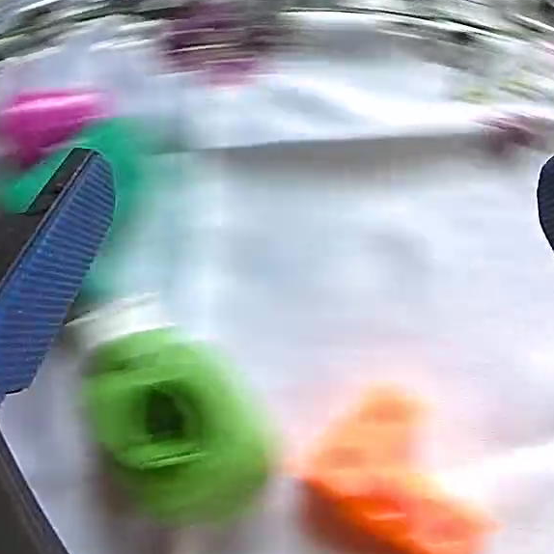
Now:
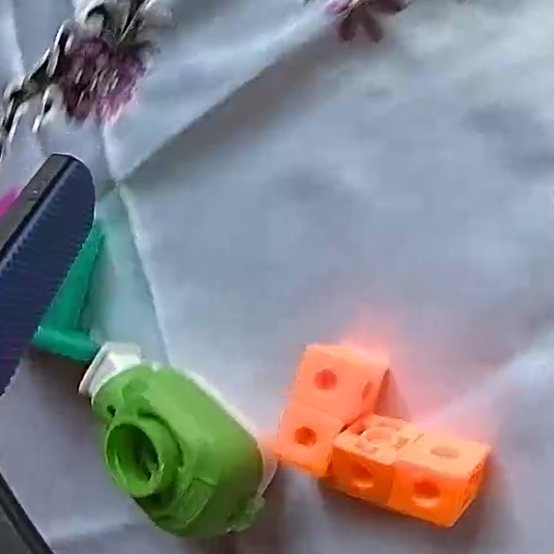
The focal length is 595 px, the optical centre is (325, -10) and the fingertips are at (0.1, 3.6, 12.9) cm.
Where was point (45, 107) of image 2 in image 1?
[135, 34]
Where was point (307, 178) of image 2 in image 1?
[397, 239]
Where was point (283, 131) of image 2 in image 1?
[386, 191]
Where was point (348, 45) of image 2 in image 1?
[475, 153]
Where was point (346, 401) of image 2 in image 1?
[397, 439]
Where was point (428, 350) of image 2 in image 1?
[463, 418]
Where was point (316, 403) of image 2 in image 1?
[369, 433]
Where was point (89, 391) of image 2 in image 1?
[92, 330]
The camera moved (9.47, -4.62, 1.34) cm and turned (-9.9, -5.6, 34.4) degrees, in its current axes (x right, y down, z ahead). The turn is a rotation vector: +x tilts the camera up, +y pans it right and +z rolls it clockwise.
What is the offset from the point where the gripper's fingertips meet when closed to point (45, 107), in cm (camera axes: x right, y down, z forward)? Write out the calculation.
Match in image 1: (135, 34)
Lens distortion: too large to triangulate
Depth by eye ~ 29.0 cm
Right of the camera ~ -15.0 cm
Down from the camera ~ 6.3 cm
Offset = (right, down, depth) - fingertips = (-15.0, 6.3, 29.0) - (0.1, 3.6, 12.9) = (-15.1, 2.7, 16.1) cm
Would closing now pinch that exact spot? no
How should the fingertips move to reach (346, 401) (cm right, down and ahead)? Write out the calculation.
Match in image 1: (397, 439)
Lens distortion: too large to triangulate
Depth by eye ~ 13.9 cm
Right of the camera ~ 0.6 cm
Down from the camera ~ 11.7 cm
Offset = (right, down, depth) - fingertips = (0.6, 11.7, 13.9) - (0.1, 3.6, 12.9) = (0.5, 8.1, 1.0) cm
Would closing now pinch that exact spot? no
